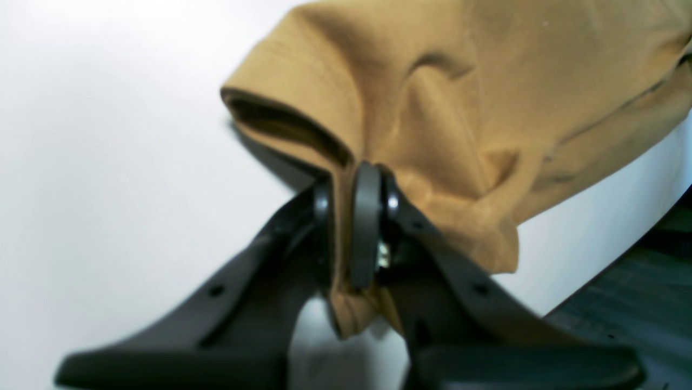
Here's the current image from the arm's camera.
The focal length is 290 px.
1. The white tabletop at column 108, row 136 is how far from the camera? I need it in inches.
3.8 in
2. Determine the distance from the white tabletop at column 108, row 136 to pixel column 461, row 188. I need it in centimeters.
14.1 cm
